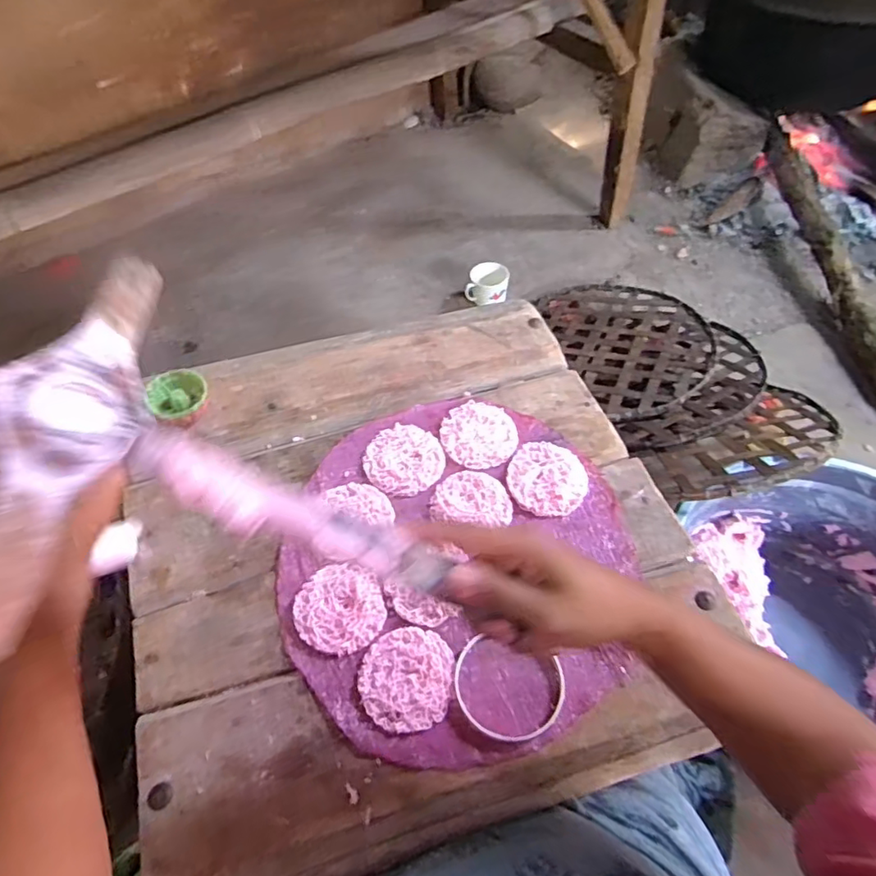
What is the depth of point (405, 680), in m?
0.47
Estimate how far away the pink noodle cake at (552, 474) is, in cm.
59.0
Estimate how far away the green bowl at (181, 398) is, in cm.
62.2
